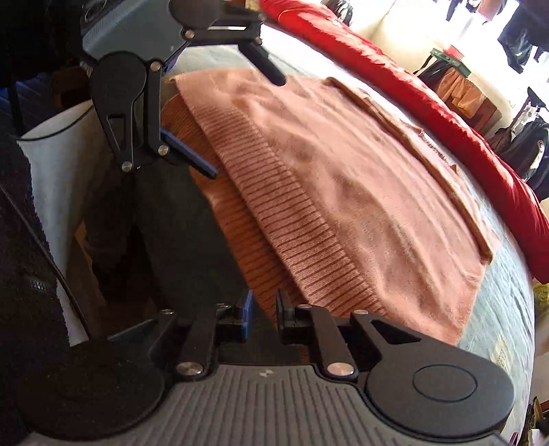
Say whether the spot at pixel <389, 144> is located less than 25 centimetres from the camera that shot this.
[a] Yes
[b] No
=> b
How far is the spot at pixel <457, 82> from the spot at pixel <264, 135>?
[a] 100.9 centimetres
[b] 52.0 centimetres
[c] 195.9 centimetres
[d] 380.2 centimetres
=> c
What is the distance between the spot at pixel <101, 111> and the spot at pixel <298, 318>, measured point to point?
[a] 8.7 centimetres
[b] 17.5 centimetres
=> b
